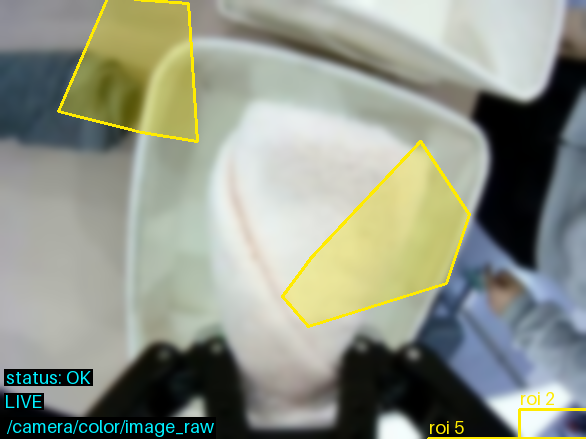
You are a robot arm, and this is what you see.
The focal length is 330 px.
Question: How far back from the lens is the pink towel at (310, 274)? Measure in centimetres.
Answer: 9.8 centimetres

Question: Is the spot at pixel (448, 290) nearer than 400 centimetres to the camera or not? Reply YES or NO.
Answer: YES

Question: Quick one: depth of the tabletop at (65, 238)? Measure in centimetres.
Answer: 29.1 centimetres

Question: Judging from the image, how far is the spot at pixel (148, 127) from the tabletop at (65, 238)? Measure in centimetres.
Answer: 21.9 centimetres

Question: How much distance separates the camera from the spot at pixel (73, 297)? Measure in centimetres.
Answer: 32.0 centimetres

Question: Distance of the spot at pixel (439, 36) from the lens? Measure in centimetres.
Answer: 26.7 centimetres

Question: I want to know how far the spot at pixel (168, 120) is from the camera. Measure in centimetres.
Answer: 18.3 centimetres

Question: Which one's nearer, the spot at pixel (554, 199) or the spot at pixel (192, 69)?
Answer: The spot at pixel (192, 69)

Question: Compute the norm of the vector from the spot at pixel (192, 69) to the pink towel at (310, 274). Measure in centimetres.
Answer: 15.0 centimetres

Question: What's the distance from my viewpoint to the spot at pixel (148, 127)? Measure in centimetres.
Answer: 15.9 centimetres

